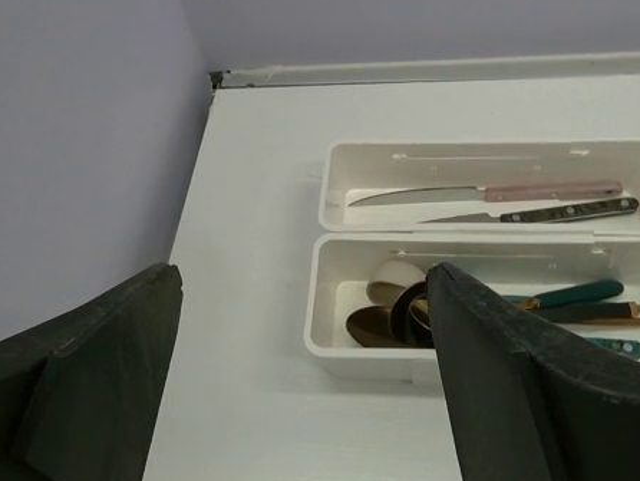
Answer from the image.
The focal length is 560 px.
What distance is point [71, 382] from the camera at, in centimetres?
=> It's 8.9 centimetres away.
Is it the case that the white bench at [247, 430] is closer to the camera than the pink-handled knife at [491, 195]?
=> yes
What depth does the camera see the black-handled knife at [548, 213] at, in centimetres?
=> It's about 47.1 centimetres away.
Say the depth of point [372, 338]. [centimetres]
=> Around 40.4 centimetres.
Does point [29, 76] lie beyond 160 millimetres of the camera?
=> yes
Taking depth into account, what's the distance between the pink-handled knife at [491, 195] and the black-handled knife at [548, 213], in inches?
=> Somewhere around 1.9 inches.
